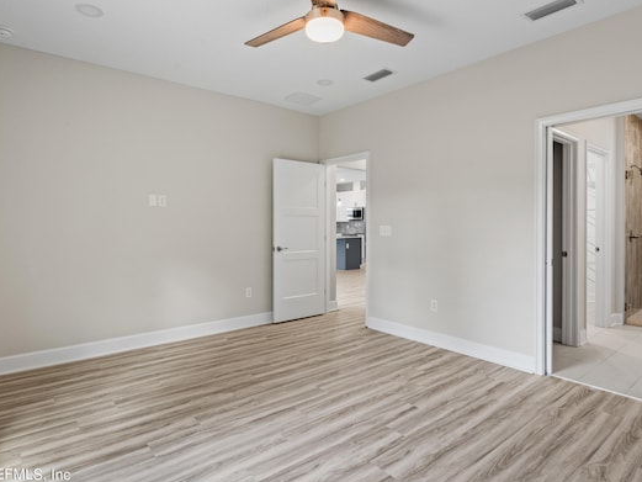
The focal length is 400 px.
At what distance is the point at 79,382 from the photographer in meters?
3.38

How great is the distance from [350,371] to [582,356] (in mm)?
2311

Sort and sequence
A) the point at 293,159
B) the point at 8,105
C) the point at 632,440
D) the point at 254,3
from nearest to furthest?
the point at 632,440 → the point at 254,3 → the point at 8,105 → the point at 293,159

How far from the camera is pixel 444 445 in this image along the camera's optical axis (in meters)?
2.38

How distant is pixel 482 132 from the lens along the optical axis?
386 cm

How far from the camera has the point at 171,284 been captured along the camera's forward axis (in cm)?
453

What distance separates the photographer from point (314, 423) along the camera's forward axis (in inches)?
105

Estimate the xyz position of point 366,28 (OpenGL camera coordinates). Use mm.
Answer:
(299, 1382, -2596)

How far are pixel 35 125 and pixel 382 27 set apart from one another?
3208 mm

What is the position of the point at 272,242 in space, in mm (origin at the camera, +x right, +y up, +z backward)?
(-633, -13, -5355)

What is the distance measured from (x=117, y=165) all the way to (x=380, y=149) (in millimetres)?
2930

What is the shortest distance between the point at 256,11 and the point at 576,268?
4013 mm

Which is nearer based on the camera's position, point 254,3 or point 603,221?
point 254,3

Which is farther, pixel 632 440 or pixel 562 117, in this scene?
pixel 562 117

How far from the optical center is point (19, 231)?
3.64 m

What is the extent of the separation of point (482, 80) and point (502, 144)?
678 mm

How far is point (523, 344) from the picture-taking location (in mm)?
3596

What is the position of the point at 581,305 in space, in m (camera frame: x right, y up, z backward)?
(2.81, -0.69, -4.29)

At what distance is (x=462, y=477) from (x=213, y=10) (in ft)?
11.2

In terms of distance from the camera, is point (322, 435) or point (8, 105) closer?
point (322, 435)

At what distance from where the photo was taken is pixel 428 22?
3121 mm

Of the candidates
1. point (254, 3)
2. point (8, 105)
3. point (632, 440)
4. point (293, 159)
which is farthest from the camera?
point (293, 159)

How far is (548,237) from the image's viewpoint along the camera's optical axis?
346 cm
